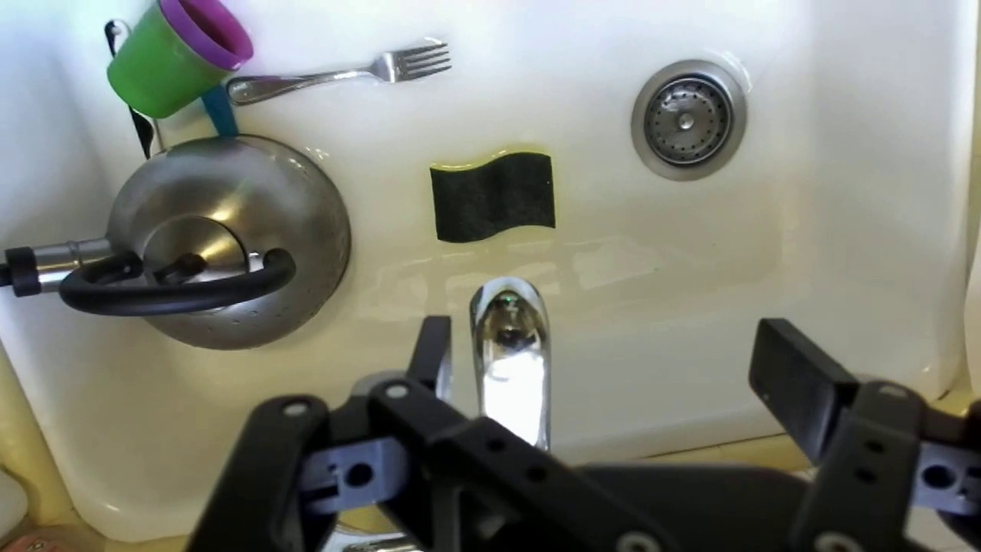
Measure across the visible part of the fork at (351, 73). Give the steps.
True size: about 20.7 cm
Edge pixels: (228, 94), (449, 57)
Size in pixels = sqrt((449 - 228)^2 + (94 - 57)^2) = 224 px
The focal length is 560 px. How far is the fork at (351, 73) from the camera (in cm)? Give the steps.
Distance = focal length * true size / size in pixels = 560 * 20.7 / 224 = 51.8 cm
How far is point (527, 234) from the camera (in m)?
0.567
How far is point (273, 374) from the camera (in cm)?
59.5
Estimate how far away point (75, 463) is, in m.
0.460
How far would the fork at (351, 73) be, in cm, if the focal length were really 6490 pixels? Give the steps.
Distance = focal length * true size / size in pixels = 6490 * 20.7 / 224 = 599.7 cm
